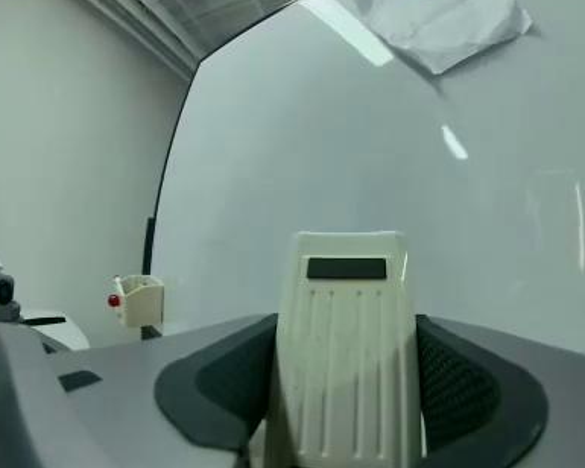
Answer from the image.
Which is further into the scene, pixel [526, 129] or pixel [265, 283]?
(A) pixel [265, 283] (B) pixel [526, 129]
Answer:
(A)
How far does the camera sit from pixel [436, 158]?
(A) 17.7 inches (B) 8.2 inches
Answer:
(B)
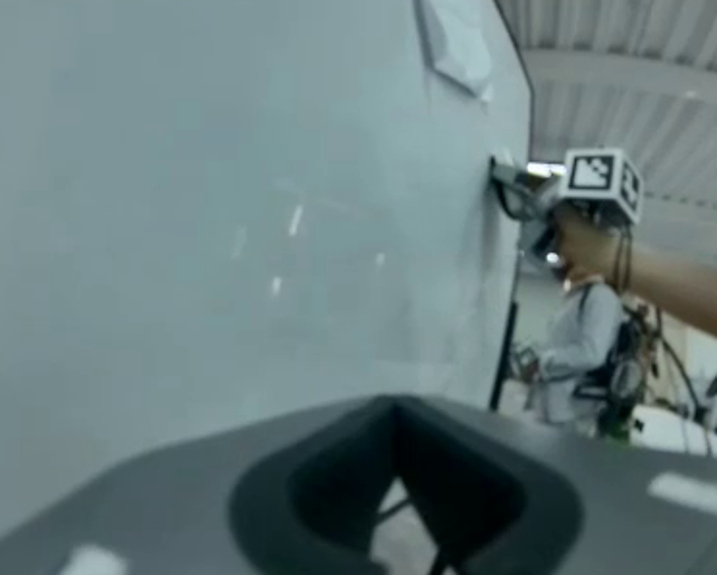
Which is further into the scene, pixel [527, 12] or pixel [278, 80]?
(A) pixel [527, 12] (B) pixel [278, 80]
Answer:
(A)
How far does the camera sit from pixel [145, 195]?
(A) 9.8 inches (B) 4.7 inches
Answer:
(B)
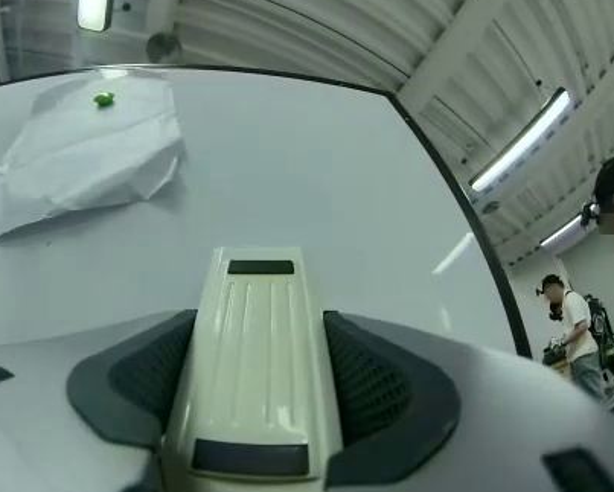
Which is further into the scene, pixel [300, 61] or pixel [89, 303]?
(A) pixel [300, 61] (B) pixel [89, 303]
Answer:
(A)
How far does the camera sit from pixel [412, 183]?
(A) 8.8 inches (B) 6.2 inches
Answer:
(A)
